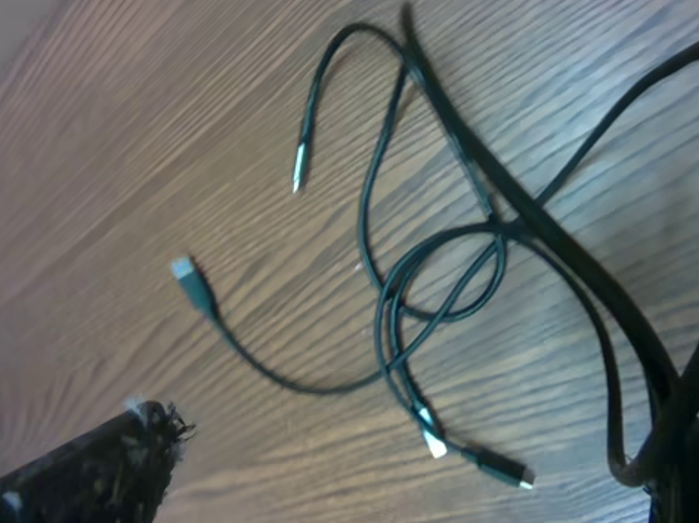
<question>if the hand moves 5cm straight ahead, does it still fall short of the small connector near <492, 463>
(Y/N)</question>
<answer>Y</answer>
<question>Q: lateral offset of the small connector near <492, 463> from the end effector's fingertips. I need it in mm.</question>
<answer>40mm right</answer>
